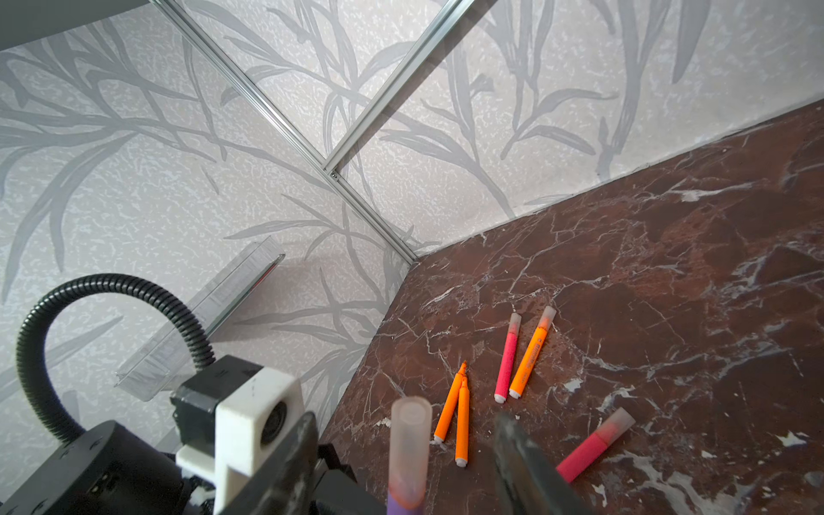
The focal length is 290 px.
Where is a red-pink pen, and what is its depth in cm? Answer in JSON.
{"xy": [507, 360], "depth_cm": 41.9}
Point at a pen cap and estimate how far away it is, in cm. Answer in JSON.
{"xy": [401, 440], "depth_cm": 11.0}
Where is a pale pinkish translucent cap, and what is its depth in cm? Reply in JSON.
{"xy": [516, 317], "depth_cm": 46.5}
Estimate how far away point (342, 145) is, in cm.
77.0
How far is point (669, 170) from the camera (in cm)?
44.5
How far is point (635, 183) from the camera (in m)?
0.478
